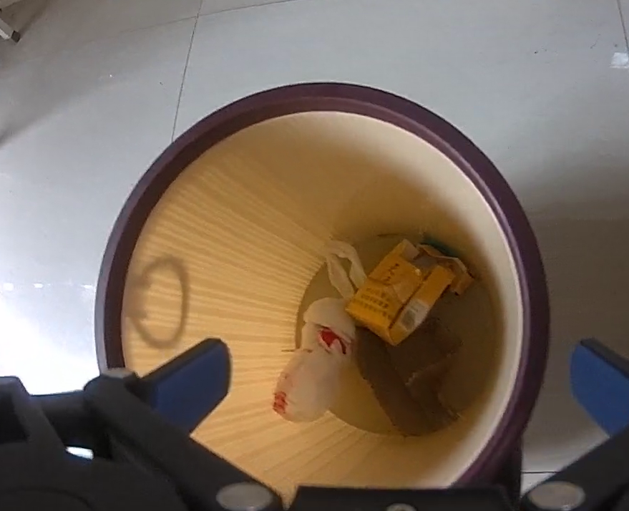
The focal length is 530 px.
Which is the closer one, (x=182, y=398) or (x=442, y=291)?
(x=182, y=398)

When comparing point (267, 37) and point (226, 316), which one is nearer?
point (226, 316)

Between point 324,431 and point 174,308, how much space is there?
0.549 ft

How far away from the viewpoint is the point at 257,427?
0.379m

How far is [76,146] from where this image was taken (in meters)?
1.001

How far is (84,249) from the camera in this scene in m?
0.946

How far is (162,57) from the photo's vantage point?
967 millimetres

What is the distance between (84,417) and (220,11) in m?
1.001

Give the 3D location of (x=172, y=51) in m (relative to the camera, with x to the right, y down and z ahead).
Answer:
(-0.289, -0.386, 0.962)

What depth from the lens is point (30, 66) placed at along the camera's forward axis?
1.110 m

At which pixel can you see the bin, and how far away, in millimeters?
[315,100], 276 millimeters

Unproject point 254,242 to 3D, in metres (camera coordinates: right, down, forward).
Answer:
(-0.046, -0.009, 0.405)

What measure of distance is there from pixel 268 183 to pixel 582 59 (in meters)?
0.623

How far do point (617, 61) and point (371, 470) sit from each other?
71.1 cm

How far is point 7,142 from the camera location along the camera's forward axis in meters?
1.084

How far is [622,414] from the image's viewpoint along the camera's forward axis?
92mm

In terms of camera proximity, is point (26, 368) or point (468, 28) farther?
point (26, 368)

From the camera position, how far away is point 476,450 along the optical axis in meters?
0.231
